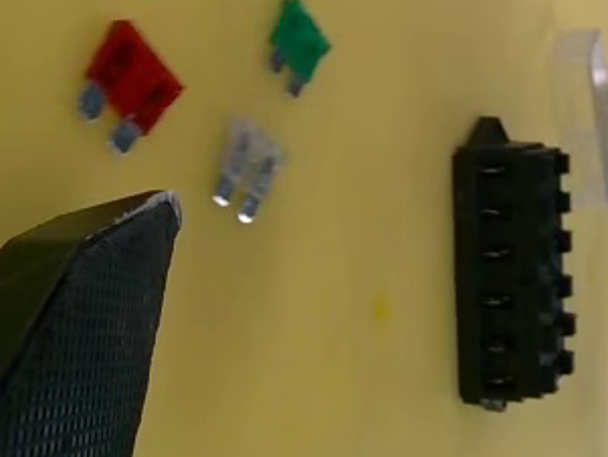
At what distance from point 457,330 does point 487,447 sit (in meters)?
0.063

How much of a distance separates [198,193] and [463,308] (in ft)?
0.488

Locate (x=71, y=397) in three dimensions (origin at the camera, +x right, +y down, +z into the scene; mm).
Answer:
(-21, 15, 74)

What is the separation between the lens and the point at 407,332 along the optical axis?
0.251 m

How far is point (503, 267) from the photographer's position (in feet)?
0.914

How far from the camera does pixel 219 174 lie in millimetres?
168

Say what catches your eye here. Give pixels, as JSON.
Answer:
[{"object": "clear cover", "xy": [590, 114]}]

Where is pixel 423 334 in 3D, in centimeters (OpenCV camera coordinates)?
(3.9, 3.4, 26.1)

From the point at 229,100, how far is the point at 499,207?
138mm

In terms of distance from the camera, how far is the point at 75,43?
134 mm

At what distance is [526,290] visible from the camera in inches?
10.95

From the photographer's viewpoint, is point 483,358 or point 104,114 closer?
point 104,114

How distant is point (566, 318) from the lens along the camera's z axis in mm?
295

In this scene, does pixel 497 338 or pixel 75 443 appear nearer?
pixel 75 443

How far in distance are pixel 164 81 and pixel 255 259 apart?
4.8 centimetres

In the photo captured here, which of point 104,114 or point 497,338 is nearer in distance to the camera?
point 104,114

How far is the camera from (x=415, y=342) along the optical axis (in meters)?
0.257

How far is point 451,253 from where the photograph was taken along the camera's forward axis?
28.0 cm
